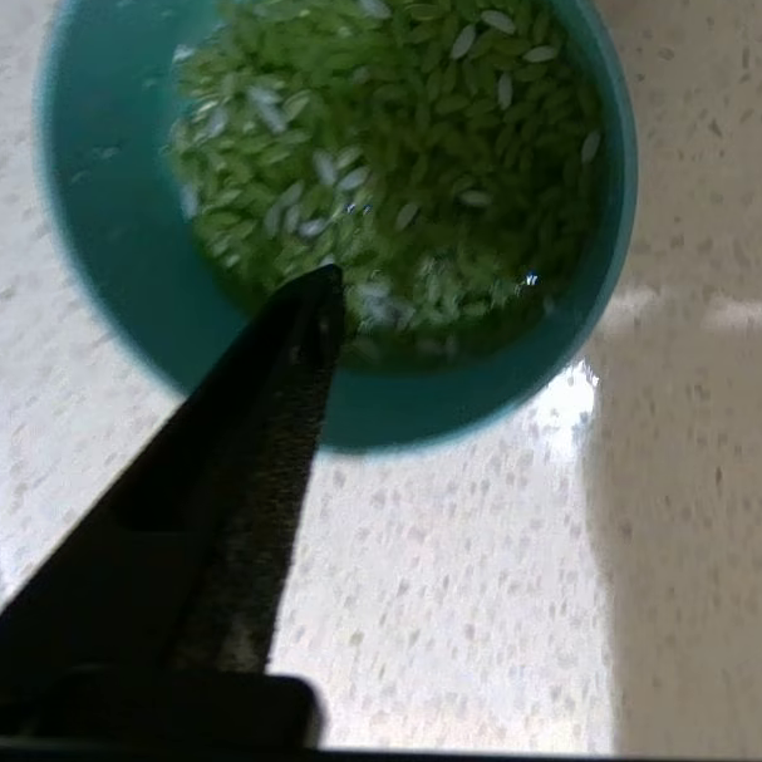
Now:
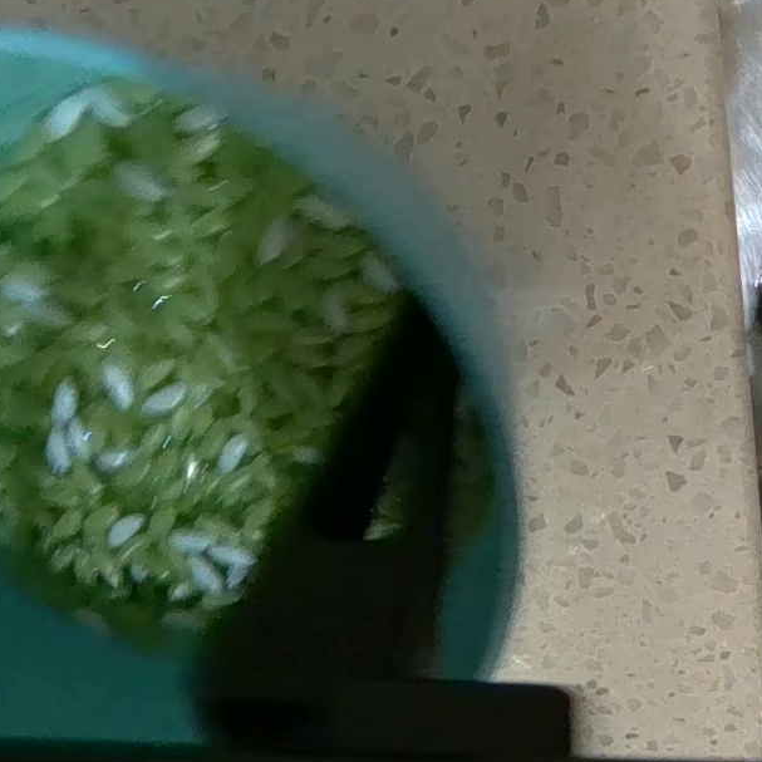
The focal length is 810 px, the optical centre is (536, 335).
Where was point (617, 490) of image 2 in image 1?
[745, 214]
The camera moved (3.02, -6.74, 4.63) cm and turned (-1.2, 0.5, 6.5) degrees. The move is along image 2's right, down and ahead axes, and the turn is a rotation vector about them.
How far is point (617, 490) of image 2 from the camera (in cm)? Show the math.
Match in image 1: (745, 214)
Lens distortion: small
Corrected for the turn = (745, 214) rotated by (1.2, -0.5, -6.5) degrees = (722, 174)
Parallax in y = 174 - 490 = -316 px
Pixels from centre = 174 - 335 = -161 px
Depth = (focal length · move down - pixels from centre · move ahead) / parallax = (810 · (-6.74) - (-161) · 4.63) / (-316) = (-5459.4 - (-745.43)) / (-316) = -4713.97 / (-316) = 14.9 cm
